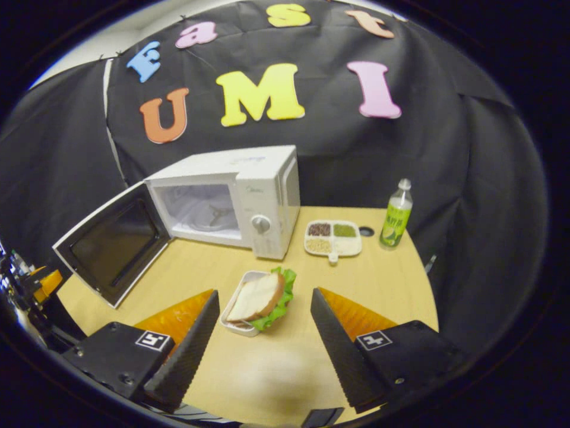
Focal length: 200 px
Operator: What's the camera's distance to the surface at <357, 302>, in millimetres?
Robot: 329 millimetres
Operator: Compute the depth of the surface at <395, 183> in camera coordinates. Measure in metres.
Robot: 0.700 metres
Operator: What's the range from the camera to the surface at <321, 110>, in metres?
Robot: 0.631 metres
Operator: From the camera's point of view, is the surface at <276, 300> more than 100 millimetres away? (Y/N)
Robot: Y
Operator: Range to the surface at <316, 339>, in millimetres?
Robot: 262 millimetres
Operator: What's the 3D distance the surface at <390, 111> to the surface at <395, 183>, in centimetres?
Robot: 33.7 centimetres
